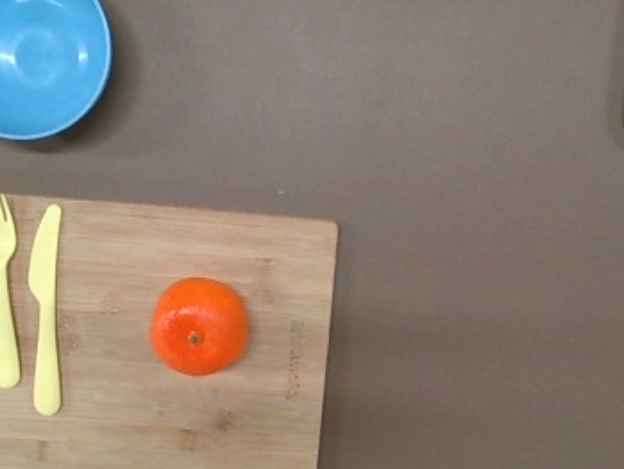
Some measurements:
(1) What distance is the orange at (197, 332) from the camera at, in inches?
Solution: 20.2 inches.
(2) Looking at the picture, what's the actual width of the orange at (197, 332), in inches?
Solution: 2.8 inches.
(3) Find the depth of the blue bowl. (Unit: inches)
Solution: 21.3 inches.
